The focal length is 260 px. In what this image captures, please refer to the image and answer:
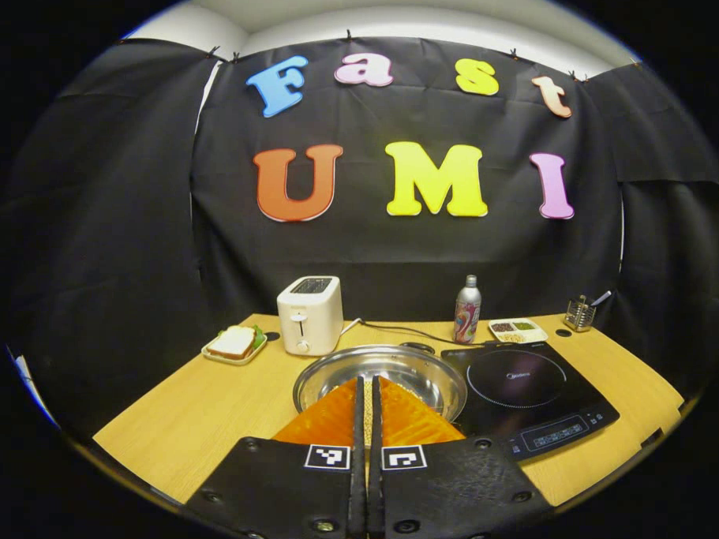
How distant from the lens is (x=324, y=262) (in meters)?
0.835

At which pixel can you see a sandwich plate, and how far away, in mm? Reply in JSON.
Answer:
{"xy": [235, 344], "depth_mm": 490}

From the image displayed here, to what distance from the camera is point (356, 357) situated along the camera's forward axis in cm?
41.6

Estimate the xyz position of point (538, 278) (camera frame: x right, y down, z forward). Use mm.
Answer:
(653, 39, 757)

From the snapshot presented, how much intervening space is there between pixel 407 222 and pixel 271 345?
57.9cm

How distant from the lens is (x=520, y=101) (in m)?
0.650

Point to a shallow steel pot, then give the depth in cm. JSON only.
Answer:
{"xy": [425, 380], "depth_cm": 36.3}

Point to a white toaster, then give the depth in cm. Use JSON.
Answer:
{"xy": [311, 315], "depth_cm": 49.6}

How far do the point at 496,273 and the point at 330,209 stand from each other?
2.029 ft

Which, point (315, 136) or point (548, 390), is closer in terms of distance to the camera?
point (548, 390)

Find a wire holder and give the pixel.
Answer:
(580, 312)

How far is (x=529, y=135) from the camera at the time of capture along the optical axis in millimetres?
689

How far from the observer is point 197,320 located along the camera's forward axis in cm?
74.9

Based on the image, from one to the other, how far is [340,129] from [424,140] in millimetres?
286

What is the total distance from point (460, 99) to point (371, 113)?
13.83 inches

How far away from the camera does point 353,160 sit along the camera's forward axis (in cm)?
75.7

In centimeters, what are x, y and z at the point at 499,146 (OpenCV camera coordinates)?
(50.6, -51.9, 72.0)

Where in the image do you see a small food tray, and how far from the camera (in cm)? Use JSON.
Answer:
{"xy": [518, 328], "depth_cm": 56.3}

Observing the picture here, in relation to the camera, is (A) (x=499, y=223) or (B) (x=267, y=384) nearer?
(B) (x=267, y=384)

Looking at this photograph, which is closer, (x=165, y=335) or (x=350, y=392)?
(x=350, y=392)

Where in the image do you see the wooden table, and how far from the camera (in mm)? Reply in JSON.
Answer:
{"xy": [204, 408], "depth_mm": 311}

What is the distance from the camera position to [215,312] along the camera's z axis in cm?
82.4

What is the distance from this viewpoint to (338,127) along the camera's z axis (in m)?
0.731
